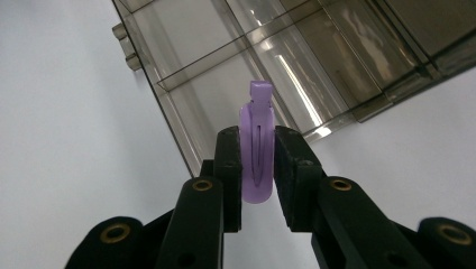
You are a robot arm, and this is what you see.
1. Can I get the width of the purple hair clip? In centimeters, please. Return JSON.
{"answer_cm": 1.3}
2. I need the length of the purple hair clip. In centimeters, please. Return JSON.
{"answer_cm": 4.7}
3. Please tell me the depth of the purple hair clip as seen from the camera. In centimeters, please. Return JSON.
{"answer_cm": 9.3}
